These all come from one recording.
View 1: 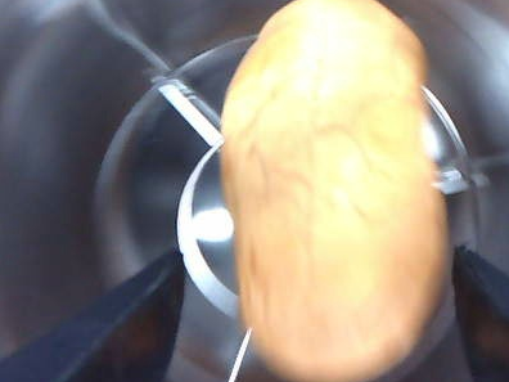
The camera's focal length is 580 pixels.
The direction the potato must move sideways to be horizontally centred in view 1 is left.
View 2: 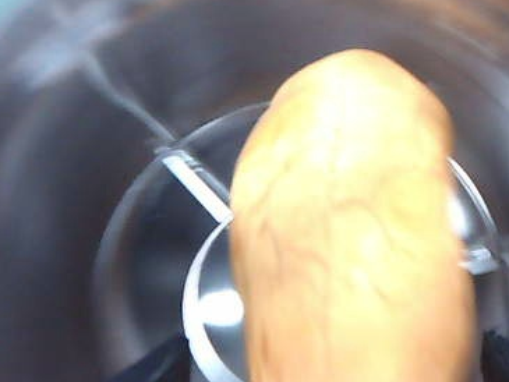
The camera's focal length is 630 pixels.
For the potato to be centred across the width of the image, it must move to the left.
